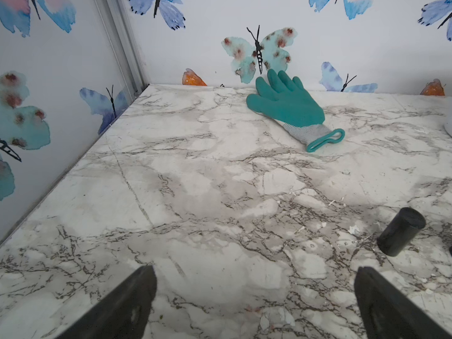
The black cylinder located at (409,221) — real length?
about 4.8 cm
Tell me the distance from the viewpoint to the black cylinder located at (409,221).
about 17.0 cm
